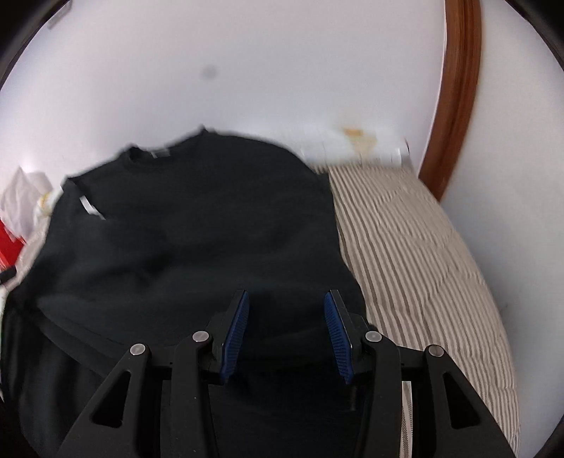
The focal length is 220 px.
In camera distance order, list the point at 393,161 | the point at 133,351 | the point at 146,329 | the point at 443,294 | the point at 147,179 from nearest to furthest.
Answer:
the point at 133,351 → the point at 146,329 → the point at 443,294 → the point at 147,179 → the point at 393,161

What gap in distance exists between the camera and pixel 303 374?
0.129m

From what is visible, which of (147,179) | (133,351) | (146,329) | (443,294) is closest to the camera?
(133,351)

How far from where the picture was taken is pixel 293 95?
33.3 cm

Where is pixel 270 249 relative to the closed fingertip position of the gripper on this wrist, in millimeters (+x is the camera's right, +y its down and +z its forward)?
(-13, -27, 73)

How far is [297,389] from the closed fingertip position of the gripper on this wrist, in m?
0.067

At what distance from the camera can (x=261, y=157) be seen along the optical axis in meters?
0.293

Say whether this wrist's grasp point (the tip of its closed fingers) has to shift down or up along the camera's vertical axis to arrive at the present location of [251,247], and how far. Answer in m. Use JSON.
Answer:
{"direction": "up", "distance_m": 0.028}

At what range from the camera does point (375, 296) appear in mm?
176

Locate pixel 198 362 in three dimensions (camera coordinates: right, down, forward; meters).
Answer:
(-0.029, 0.043, 0.063)

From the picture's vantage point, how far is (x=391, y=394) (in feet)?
0.151

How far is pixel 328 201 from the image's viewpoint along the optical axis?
251mm

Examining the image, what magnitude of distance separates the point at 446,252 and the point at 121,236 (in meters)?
0.390

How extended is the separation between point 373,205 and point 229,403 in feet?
0.859

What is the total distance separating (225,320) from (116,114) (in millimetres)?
475

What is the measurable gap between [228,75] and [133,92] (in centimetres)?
19.5

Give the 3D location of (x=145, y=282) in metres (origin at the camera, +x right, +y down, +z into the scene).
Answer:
(-0.132, 0.042, 0.176)

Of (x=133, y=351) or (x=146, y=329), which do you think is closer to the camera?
(x=133, y=351)

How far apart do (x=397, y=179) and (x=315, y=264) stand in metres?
0.237

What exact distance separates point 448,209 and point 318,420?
18.74 inches

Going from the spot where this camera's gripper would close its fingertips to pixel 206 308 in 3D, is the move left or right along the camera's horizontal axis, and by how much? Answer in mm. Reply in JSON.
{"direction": "left", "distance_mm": 61}

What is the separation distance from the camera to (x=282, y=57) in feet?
0.918

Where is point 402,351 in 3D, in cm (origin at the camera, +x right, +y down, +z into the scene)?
(4.7, 4.5, 6.9)

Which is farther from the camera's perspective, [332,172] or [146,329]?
[332,172]

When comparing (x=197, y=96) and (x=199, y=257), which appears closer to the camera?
(x=199, y=257)

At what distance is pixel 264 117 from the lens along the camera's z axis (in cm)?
35.6

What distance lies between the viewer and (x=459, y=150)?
0.316 meters
